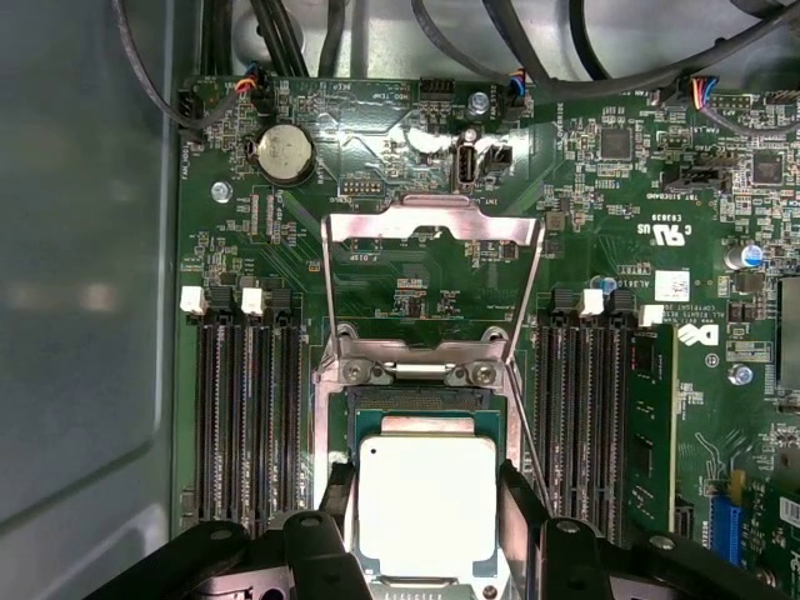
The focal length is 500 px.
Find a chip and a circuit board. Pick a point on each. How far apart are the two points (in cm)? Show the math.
Chip: at (615, 140), depth ≈ 18.4 cm
Circuit board: at (645, 194), depth ≈ 18.4 cm
Difference across the image ≈ 2.3 cm
Depth difference = 18.4 - 18.4 = 0.0 cm
Distance = √(difference across the image² + depth difference²) = √(2.3² + 0.0²) = 2.3 cm
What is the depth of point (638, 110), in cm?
18.4
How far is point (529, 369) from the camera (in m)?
0.18
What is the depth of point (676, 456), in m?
0.18
